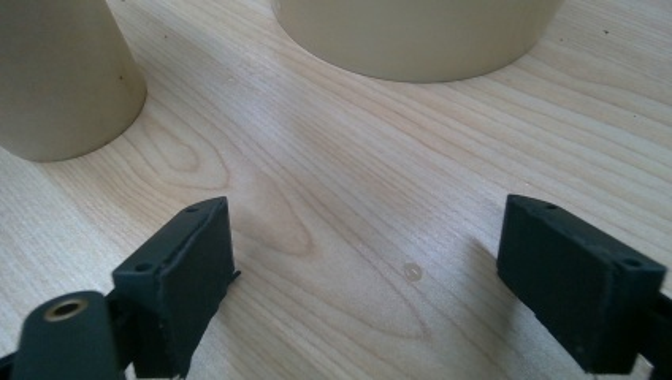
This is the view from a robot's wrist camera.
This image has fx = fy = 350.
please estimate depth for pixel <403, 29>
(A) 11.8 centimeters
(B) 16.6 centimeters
A
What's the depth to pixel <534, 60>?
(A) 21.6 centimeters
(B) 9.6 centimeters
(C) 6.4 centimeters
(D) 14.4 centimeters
D
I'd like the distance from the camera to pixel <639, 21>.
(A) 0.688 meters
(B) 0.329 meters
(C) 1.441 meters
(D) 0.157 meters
D
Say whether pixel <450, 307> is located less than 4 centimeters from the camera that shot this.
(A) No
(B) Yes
A
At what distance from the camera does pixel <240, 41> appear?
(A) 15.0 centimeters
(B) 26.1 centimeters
A
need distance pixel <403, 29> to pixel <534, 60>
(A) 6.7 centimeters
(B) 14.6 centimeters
A
